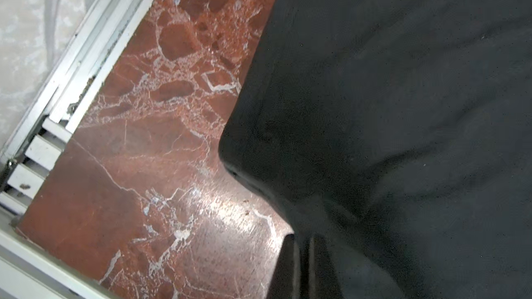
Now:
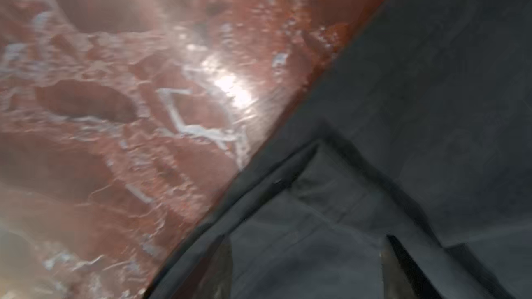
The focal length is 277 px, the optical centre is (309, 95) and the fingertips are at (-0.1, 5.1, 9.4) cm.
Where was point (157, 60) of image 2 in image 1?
[200, 62]
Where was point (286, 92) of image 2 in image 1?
[250, 57]
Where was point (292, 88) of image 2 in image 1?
[252, 55]
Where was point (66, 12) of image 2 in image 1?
[166, 55]
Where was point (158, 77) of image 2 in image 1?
[201, 69]
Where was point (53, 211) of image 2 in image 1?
[152, 164]
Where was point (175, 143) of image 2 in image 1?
[211, 97]
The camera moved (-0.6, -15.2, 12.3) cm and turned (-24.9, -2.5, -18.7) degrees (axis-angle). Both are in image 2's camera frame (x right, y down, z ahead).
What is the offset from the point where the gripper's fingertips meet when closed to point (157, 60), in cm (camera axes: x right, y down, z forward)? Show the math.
Same point in image 1: (200, 62)
Lens distortion: small
Corrected for the turn = (200, 62) rotated by (24.9, 2.5, 18.7) degrees = (235, -113)
Shift in y = -113 - 60 = -173 px
Pixels from centre = -113 - 95 = -208 px
Depth = (focal length * move down - pixels from centre * move ahead) / shift = (277 * (-15.2) - (-208) * 12.3) / (-173) = (-4210.4 - (-2558.4)) / (-173) = -1652 / (-173) = 9.5 cm
Right of the camera = (x - centre x) * depth / focal length = (157 - 309) * 9.5 / 277 = -5.2 cm
Down from the camera = (y - centre y) * depth / focal length = (60 - 95) * 9.5 / 277 = -1.2 cm
From the fingertips = (right, down, depth) - fingertips = (-5.2, -1.2, 9.5) - (-0.1, 5.1, 9.4) = (-5.1, -6.3, 0.1) cm
Between the fingers? no
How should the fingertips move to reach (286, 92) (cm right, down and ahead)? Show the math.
Same point in image 1: (250, 57)
Lens distortion: small
Corrected for the turn = (250, 57) rotated by (24.9, 2.5, 18.7) degrees = (293, -99)
Shift in y = -99 - 92 = -191 px
Pixels from centre = -99 - 95 = -194 px
Depth = (focal length * move down - pixels from centre * move ahead) / shift = (277 * (-15.2) - (-194) * 12.3) / (-191) = (-4210.4 - (-2386.2)) / (-191) = -1824.2 / (-191) = 9.6 cm
Right of the camera = (x - centre x) * depth / focal length = (286 - 309) * 9.6 / 277 = -0.8 cm
Down from the camera = (y - centre y) * depth / focal length = (92 - 95) * 9.6 / 277 = -0.1 cm
From the fingertips = (right, down, depth) - fingertips = (-0.8, -0.1, 9.6) - (-0.1, 5.1, 9.4) = (-0.7, -5.2, 0.2) cm
Between the fingers? no
